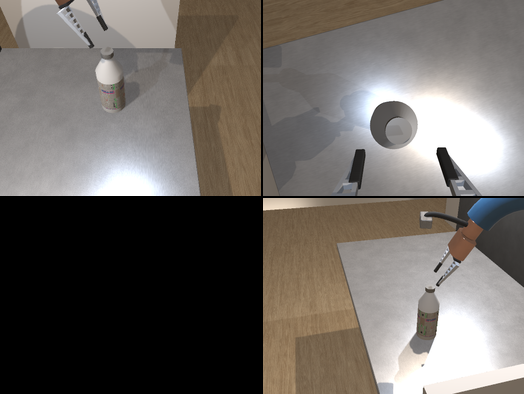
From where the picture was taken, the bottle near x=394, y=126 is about 20.6 centimetres away.
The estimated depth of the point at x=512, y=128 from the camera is 41.8 centimetres.
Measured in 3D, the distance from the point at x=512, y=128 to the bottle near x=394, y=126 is 34.2 centimetres.
